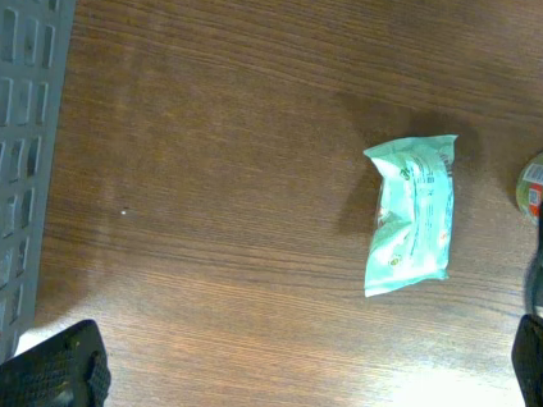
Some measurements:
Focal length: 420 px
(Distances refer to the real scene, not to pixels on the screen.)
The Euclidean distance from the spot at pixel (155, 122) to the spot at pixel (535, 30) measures 31.4 centimeters.
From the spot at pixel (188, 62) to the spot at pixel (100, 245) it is 16.8 centimeters.
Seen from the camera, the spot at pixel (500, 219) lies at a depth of 34.0 centimeters.
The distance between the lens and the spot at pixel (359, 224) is 34.8 centimeters.
